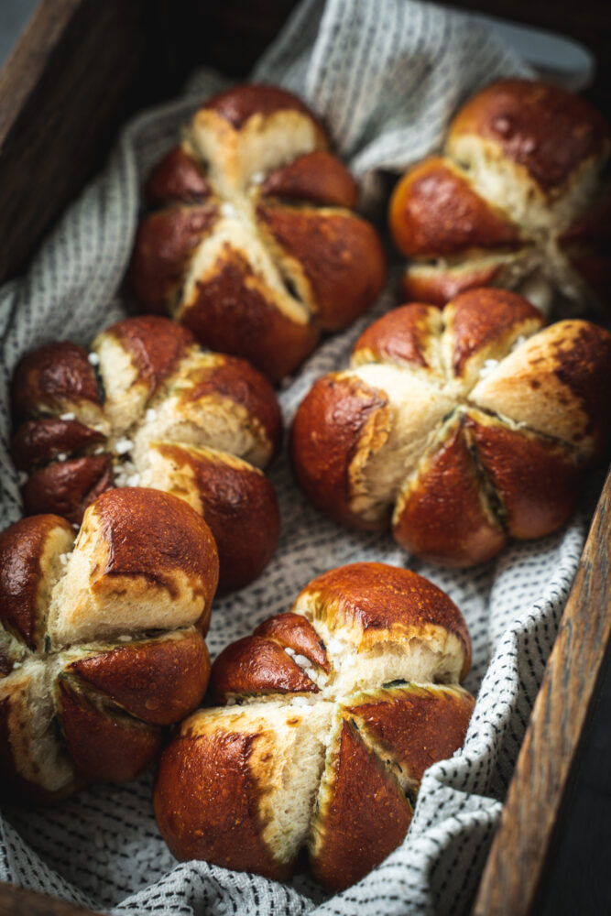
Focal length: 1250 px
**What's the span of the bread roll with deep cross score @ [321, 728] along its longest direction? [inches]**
3.9 in

